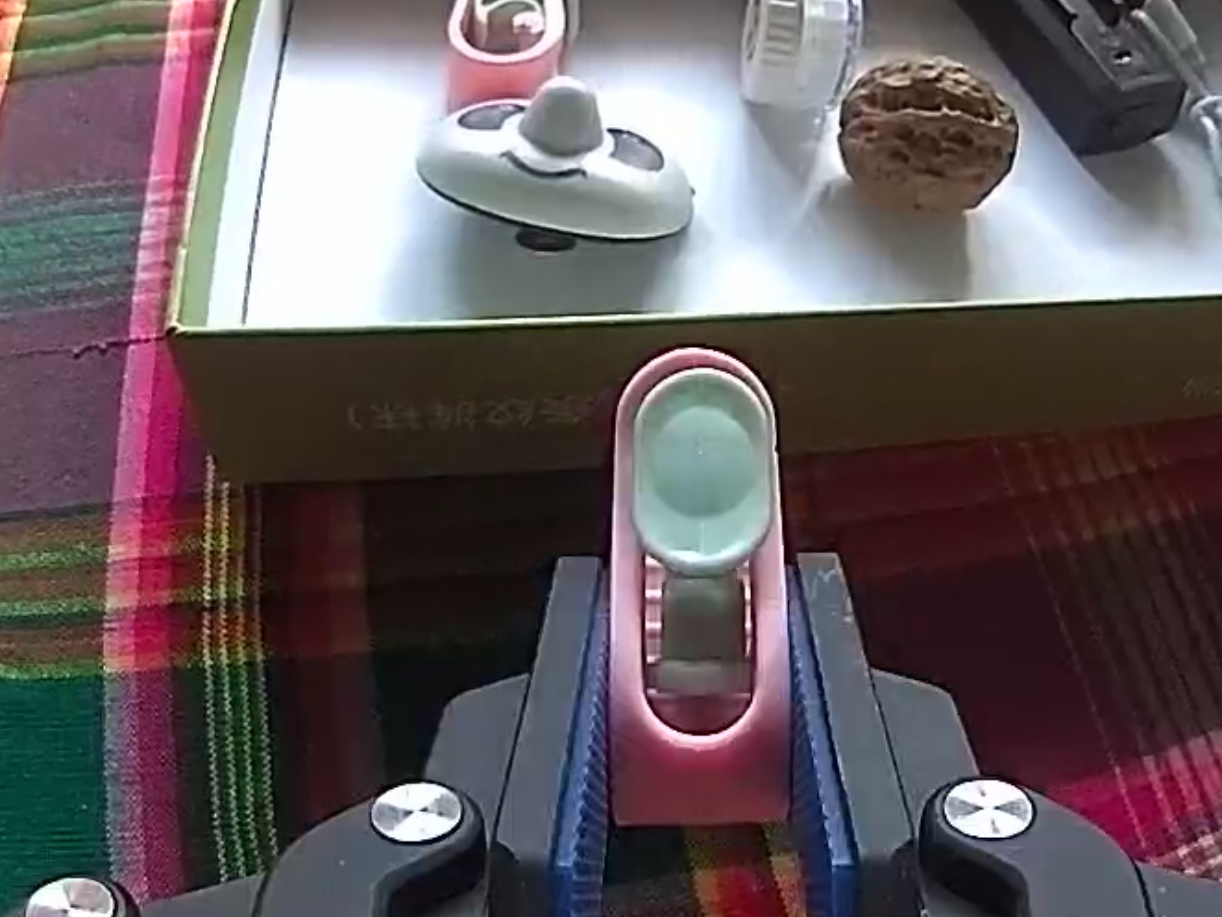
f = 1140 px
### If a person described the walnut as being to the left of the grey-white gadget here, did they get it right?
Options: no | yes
no

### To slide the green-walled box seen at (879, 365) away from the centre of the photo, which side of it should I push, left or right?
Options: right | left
left

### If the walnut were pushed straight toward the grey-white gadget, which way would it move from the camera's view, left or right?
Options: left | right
left

